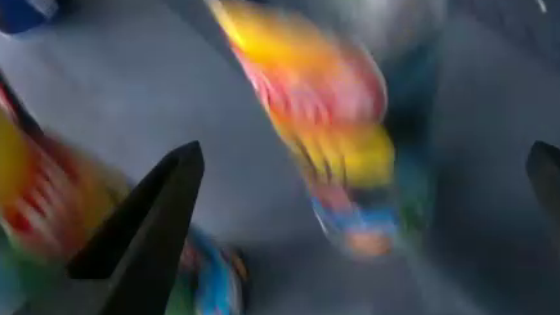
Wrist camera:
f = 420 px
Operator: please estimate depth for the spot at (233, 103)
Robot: Approximately 12.3 inches.
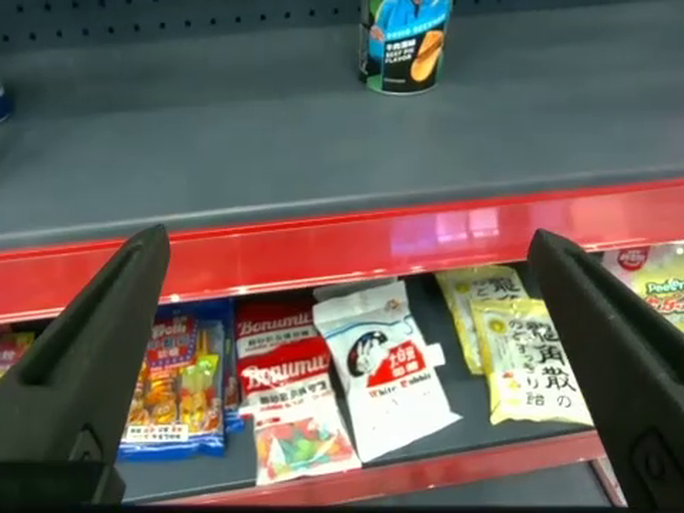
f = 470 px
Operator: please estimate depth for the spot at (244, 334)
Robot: Approximately 26.8 inches.
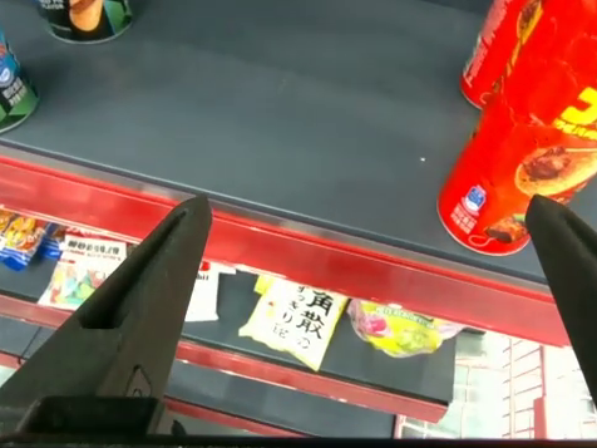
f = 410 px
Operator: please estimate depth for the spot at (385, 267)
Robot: Approximately 10.4 inches.
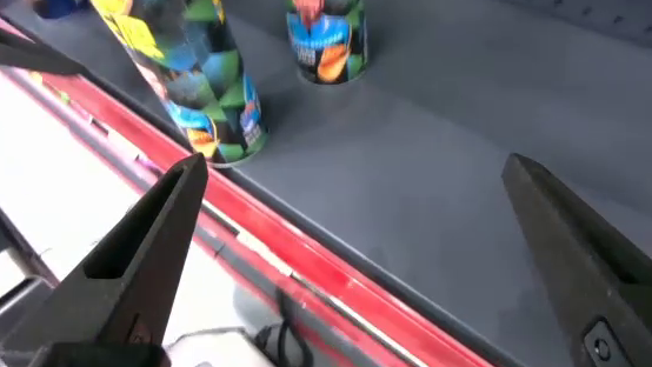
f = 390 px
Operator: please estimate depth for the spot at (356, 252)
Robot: Approximately 10.7 inches.
